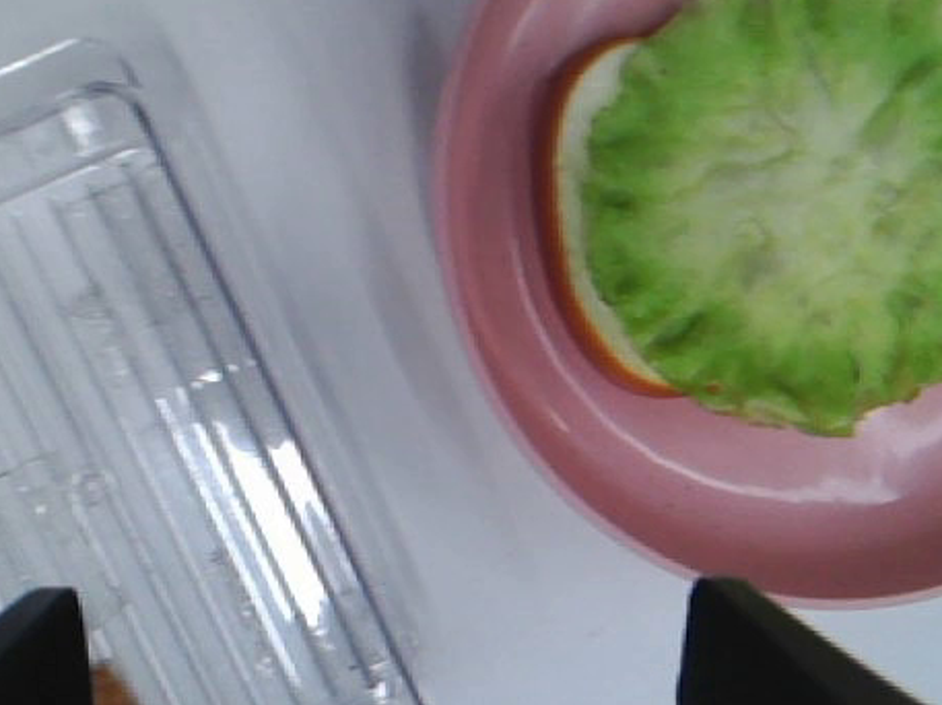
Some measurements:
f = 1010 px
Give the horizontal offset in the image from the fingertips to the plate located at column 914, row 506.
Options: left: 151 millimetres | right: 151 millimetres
right: 151 millimetres
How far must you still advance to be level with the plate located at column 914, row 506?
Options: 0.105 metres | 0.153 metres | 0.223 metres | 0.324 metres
0.153 metres
